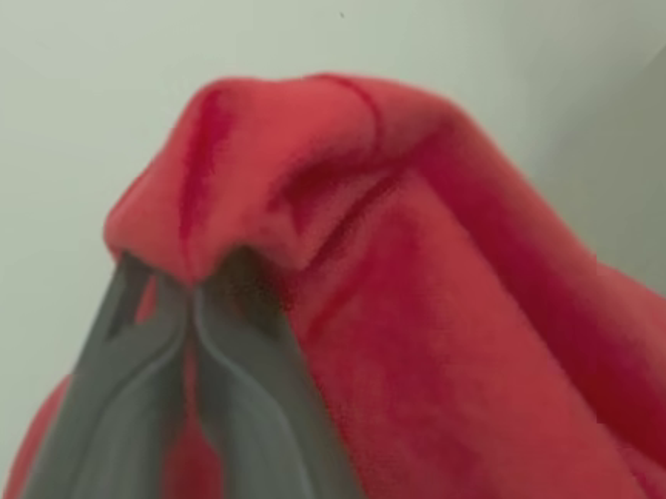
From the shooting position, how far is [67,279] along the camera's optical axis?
66.9cm

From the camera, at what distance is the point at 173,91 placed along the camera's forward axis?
73.1 cm

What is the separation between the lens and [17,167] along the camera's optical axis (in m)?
0.637

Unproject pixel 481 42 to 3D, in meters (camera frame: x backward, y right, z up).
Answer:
(-1.065, 0.207, 0.289)

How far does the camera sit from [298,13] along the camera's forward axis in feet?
2.808

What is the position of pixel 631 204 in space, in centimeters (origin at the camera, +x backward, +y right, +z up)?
(-72.1, 26.1, 4.3)

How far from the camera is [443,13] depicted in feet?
3.339

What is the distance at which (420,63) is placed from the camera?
97.6 centimetres

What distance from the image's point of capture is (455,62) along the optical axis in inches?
40.34

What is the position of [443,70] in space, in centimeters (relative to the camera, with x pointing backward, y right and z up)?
(-101.0, 14.5, 23.7)

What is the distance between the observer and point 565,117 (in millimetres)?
1172

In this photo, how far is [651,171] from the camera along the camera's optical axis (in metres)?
0.761
